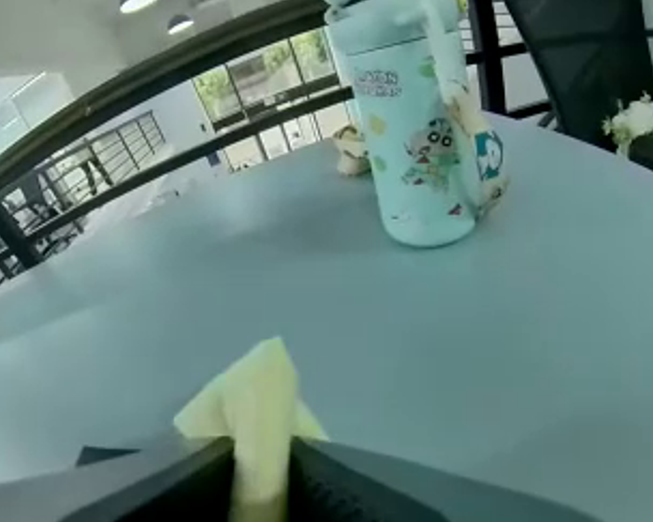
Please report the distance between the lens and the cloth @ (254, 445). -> approx. 9.0 centimetres
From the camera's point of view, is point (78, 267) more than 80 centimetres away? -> no
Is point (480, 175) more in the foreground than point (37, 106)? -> yes
